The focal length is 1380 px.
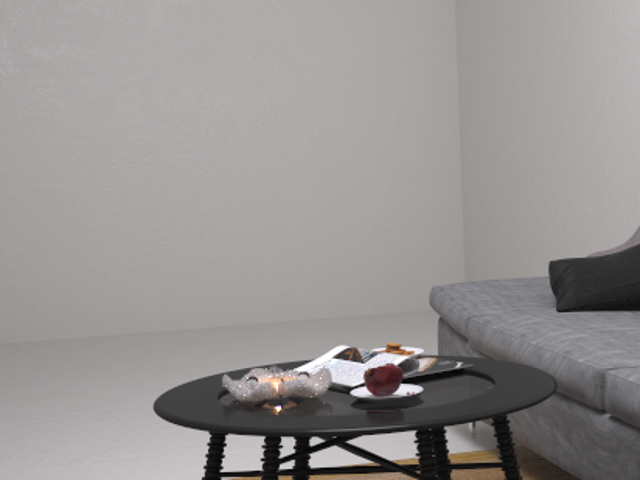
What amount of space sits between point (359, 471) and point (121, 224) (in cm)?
479

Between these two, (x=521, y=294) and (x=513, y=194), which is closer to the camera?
(x=521, y=294)

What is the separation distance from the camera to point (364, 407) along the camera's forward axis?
3101mm

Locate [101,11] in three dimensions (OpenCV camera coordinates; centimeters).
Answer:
(-122, -128, 782)

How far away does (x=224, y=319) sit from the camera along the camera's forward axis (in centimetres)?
807

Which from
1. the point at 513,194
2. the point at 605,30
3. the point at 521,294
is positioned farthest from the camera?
the point at 513,194

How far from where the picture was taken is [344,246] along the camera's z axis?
8187 millimetres

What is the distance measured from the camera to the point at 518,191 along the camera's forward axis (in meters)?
7.34

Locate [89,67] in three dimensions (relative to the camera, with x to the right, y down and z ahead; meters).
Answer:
(-1.28, -0.97, 7.83)

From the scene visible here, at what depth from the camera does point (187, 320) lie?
8031 millimetres

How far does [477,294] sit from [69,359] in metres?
2.97

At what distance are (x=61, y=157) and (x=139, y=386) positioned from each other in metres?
2.05

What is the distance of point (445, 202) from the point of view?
8299 millimetres

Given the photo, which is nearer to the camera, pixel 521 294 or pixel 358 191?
pixel 521 294

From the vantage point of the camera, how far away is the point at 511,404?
2989mm

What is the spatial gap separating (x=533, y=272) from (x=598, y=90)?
1315 mm

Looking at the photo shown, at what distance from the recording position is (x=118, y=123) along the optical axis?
788 cm

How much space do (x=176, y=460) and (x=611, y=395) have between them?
1822 mm

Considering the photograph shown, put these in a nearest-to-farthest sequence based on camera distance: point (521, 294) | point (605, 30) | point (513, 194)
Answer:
1. point (521, 294)
2. point (605, 30)
3. point (513, 194)

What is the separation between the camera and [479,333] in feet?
14.4

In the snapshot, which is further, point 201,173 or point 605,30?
point 201,173

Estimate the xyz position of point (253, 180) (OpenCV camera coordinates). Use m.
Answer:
(-0.38, -0.34, 8.05)

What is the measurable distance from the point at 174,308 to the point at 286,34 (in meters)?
1.69
